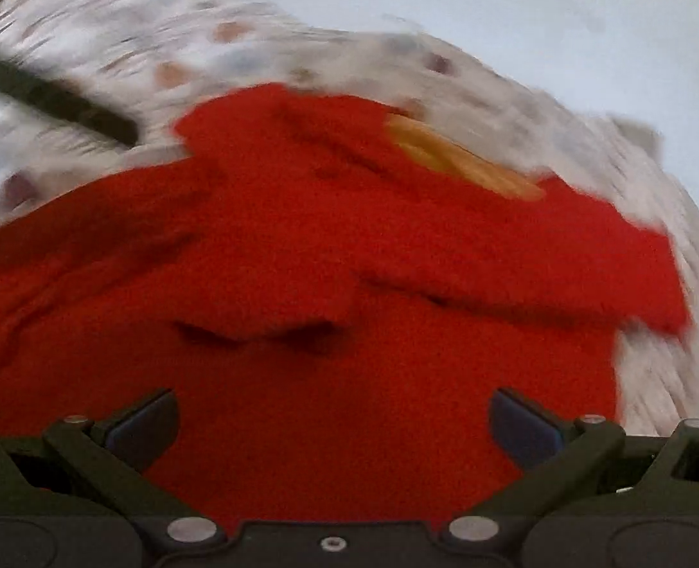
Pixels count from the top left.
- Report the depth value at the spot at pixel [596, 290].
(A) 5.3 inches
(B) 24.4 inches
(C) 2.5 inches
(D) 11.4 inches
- D
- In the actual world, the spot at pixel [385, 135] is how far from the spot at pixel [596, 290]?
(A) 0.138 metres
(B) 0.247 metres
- B
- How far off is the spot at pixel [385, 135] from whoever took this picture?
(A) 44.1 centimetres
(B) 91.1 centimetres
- A
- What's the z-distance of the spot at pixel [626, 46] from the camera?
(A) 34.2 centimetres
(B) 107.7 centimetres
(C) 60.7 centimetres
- B
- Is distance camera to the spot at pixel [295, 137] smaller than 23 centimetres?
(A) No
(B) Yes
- A
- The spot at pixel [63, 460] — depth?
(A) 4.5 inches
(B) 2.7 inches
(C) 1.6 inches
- B
